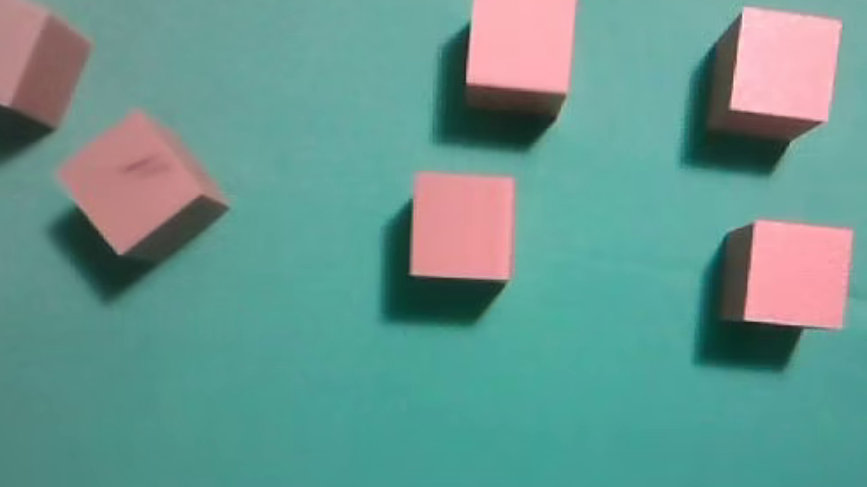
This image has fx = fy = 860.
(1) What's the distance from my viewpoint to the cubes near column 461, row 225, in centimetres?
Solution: 25.2 centimetres
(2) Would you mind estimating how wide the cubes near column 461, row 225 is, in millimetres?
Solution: 30 millimetres
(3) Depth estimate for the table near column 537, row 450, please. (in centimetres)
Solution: 28.4 centimetres
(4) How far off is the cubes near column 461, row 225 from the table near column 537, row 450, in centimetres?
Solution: 8.0 centimetres
